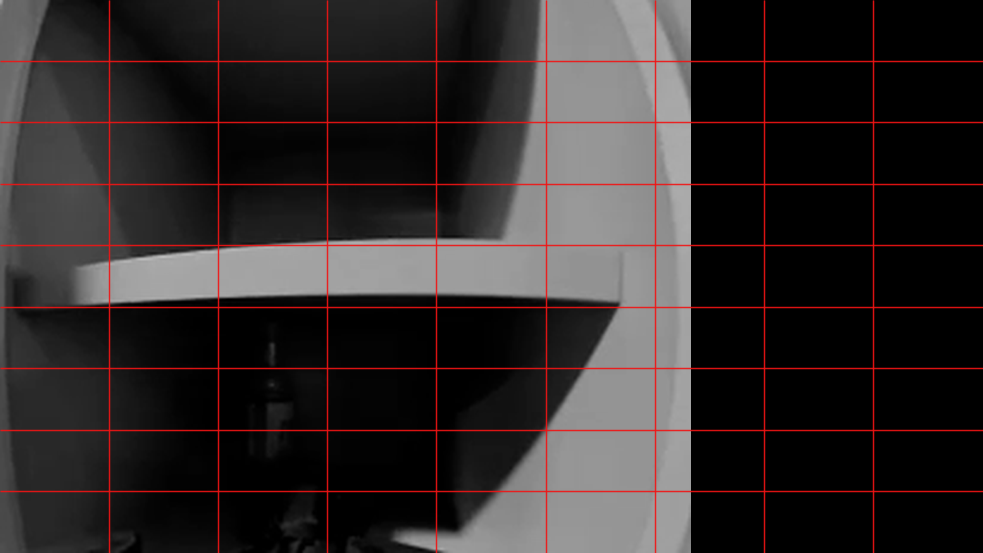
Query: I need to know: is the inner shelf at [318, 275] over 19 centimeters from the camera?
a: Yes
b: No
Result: b
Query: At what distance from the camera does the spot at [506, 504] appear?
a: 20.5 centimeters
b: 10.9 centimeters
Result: a
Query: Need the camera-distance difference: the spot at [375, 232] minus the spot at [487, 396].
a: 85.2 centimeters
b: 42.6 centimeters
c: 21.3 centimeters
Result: c
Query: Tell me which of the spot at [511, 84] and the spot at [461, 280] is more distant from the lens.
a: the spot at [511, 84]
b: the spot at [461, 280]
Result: a
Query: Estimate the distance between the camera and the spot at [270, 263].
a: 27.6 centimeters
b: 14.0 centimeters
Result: b
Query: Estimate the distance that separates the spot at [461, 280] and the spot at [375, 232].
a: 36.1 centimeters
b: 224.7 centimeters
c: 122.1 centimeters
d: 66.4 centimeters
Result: a
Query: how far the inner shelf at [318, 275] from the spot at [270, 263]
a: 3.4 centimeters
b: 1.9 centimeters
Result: b
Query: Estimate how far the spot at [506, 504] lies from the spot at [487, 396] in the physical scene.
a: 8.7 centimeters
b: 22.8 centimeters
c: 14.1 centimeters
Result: a
